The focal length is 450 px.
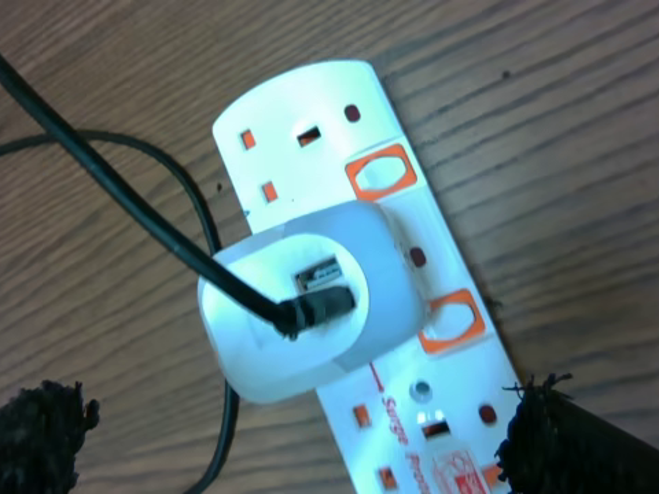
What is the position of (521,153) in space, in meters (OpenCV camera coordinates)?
(0.068, -0.034, 0.163)

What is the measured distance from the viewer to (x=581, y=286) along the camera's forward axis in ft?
0.52

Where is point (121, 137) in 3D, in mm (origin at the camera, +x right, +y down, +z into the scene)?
(-102, -54, 213)

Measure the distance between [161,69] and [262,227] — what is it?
0.10 metres

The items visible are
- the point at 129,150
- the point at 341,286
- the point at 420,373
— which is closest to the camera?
the point at 341,286

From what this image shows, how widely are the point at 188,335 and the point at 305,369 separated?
0.328ft

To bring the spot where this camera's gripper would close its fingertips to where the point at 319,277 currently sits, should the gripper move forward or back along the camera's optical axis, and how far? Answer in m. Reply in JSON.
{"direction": "forward", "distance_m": 0.031}

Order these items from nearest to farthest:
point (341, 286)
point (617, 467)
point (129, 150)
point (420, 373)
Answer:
point (617, 467) → point (341, 286) → point (420, 373) → point (129, 150)

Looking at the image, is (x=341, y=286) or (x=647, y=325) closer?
(x=341, y=286)

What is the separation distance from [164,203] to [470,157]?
138mm

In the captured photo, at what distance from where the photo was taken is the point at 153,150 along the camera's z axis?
0.21 meters

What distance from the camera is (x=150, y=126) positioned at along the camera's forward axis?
0.21 metres

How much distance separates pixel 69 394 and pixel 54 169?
186 millimetres

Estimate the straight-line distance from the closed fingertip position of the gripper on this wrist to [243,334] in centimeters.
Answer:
4.4

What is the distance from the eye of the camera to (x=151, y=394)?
213 millimetres

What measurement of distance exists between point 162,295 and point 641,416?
19.5cm

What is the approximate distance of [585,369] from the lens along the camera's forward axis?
158mm

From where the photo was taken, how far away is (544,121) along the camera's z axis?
6.32 inches

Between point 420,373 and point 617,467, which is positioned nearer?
point 617,467

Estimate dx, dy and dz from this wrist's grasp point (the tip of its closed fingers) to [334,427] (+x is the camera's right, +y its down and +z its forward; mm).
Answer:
(8, 30, 64)

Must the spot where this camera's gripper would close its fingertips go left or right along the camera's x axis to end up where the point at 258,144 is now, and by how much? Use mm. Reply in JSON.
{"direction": "left", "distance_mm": 21}

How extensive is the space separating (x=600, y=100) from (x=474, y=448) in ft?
0.40

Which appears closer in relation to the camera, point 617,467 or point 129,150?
point 617,467

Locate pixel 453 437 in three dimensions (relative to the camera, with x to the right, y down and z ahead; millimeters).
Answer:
(40, 62, 147)

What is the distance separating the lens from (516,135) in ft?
0.54

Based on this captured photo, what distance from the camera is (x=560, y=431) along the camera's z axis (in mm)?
82

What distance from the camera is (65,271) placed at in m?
0.23
